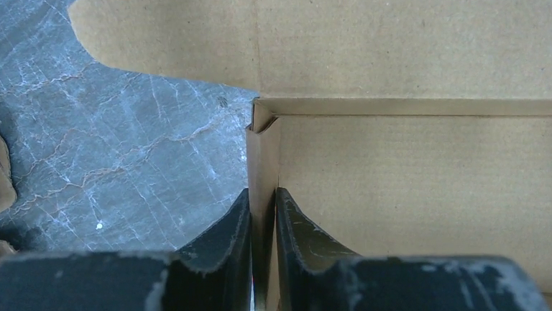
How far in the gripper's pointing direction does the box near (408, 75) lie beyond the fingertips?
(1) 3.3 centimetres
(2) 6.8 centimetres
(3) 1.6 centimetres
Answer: 1
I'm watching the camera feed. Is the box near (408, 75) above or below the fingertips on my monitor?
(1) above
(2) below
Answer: 1
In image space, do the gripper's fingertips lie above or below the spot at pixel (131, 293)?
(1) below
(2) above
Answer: 2
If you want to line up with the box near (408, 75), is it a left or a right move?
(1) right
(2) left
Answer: 1
